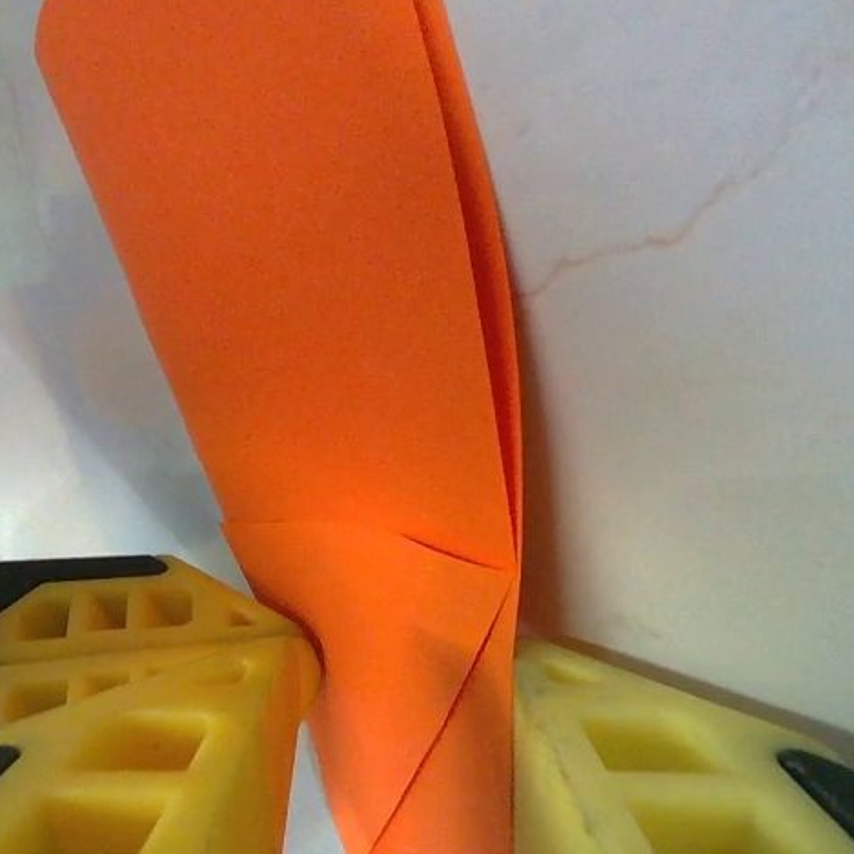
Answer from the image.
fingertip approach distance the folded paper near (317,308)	3.4 centimetres
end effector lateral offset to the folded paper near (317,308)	1.2 centimetres to the left
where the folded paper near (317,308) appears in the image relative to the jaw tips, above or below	above
